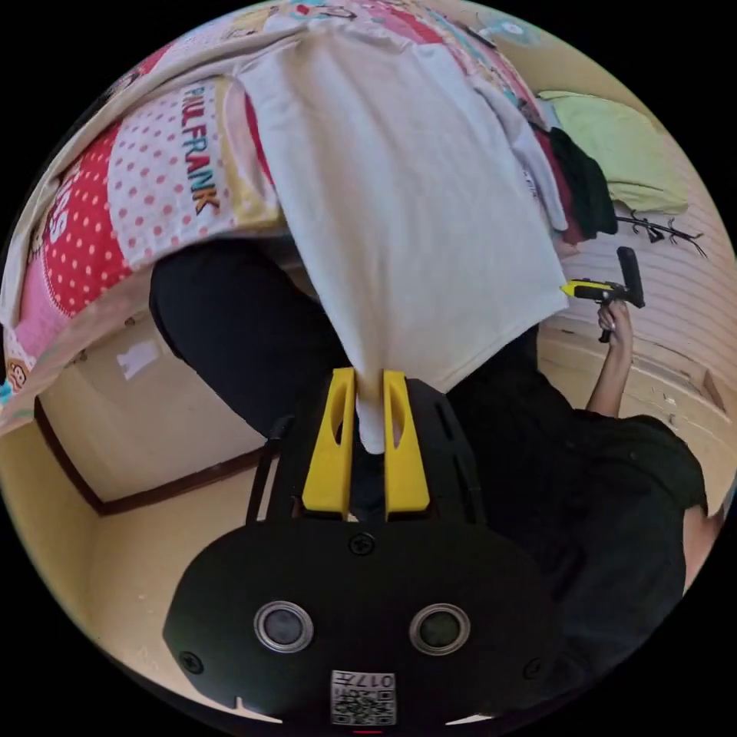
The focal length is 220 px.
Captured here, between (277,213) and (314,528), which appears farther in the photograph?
(277,213)

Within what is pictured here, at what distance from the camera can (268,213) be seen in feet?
0.572

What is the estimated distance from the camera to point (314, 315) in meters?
0.245

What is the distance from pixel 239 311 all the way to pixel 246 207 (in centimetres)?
11.3

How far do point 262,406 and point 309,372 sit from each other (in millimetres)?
68

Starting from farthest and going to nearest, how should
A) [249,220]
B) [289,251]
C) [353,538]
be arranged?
1. [289,251]
2. [249,220]
3. [353,538]

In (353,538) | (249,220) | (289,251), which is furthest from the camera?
(289,251)

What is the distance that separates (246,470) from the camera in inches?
36.67

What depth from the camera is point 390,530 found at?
0.161ft

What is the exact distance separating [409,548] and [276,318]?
23.3 centimetres

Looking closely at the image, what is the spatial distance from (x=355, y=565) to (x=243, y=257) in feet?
0.908

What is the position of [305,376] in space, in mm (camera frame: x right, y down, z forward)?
(-74, 0, 231)

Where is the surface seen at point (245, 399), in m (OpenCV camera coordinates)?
(-0.148, 0.027, 0.224)

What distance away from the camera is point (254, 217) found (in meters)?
0.173

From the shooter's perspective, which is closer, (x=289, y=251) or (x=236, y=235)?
(x=236, y=235)

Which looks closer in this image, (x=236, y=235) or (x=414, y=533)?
(x=414, y=533)

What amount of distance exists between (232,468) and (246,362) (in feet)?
3.420

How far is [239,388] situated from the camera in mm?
218

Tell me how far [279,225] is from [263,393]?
0.191m

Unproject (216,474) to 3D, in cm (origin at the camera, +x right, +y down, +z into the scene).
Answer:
(-81.8, 51.3, 88.1)

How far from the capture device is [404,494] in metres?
0.065

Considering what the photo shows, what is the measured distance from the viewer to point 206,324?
18.5 cm

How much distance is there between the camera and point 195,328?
0.598 ft
